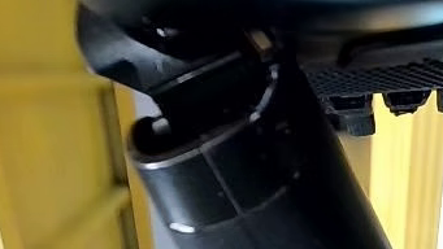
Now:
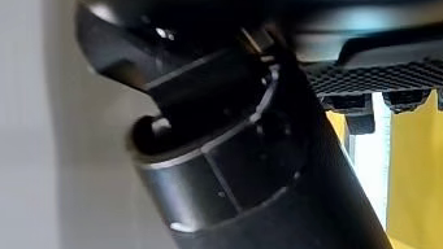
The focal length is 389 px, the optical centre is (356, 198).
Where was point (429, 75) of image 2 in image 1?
on the gripper
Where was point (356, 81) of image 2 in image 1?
on the gripper
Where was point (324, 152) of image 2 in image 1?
on the gripper
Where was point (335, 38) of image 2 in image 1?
on the gripper
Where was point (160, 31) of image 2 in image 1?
on the gripper
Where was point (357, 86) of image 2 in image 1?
on the gripper
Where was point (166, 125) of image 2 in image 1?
on the gripper
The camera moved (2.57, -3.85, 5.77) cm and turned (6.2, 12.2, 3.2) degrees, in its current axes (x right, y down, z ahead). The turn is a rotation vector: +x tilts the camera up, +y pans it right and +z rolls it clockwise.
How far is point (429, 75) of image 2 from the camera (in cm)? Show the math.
Match in image 1: it moves with the camera, so can't triangulate
Estimated depth ~ 8.2 cm
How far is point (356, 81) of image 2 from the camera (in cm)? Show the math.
Match in image 1: it moves with the camera, so can't triangulate
Estimated depth ~ 8.6 cm
